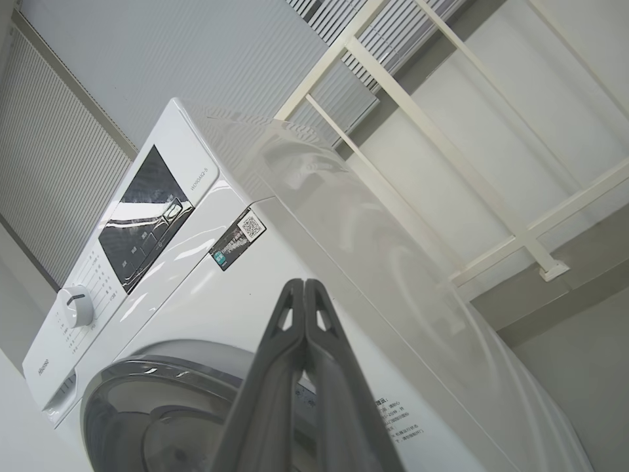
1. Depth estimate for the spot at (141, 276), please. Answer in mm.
330
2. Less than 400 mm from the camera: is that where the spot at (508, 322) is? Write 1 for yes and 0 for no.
0
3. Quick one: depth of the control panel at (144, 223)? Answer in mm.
316
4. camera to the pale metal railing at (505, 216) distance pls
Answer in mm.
911
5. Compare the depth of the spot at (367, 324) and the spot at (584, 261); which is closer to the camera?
spot at (367, 324)
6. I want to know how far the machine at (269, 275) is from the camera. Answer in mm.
271
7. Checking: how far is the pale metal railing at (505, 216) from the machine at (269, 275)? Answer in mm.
854
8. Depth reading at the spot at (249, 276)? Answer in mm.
280
